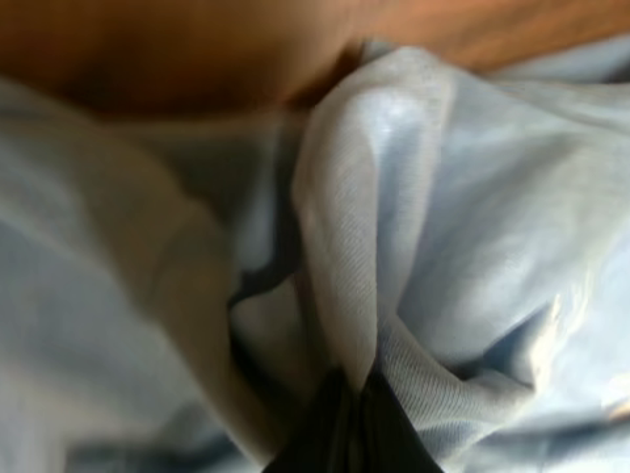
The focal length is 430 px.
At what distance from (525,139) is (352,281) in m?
0.085

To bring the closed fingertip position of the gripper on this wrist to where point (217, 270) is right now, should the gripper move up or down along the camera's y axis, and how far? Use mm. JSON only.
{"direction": "up", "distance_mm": 22}

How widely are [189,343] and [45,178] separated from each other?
69 millimetres

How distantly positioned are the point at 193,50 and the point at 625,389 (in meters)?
0.248

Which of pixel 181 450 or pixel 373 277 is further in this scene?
pixel 181 450

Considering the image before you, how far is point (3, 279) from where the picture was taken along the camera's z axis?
0.147 meters

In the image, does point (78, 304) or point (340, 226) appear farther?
point (78, 304)

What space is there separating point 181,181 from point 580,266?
0.510 feet

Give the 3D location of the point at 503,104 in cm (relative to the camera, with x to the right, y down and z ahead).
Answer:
(6.2, -4.4, 13.5)

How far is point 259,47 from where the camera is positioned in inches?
5.05

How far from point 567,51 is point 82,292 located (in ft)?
0.599

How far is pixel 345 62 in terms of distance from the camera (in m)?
0.132

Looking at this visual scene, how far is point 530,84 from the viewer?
0.135 m

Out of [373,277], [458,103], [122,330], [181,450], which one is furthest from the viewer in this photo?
[181,450]

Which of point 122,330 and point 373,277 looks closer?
point 373,277

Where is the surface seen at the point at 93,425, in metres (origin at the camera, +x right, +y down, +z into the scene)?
(-0.088, 0.075, 0.179)

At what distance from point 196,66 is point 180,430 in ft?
0.476

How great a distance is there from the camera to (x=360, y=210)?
0.376 ft

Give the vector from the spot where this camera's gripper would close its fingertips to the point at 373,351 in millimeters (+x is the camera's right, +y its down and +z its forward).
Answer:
(5, -6, 7)

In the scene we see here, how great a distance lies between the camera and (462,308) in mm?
160

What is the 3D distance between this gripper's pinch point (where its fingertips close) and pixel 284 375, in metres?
0.056

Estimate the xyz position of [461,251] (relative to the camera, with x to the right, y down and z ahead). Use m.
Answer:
(0.055, 0.006, 0.154)

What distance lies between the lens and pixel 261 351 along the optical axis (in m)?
0.149

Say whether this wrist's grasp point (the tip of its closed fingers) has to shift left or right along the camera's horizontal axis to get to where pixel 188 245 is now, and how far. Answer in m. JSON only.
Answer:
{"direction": "left", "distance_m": 0.050}

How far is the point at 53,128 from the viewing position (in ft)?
0.417

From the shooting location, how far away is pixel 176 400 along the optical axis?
17.8 centimetres

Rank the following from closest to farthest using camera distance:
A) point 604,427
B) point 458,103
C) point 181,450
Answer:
point 458,103 < point 181,450 < point 604,427
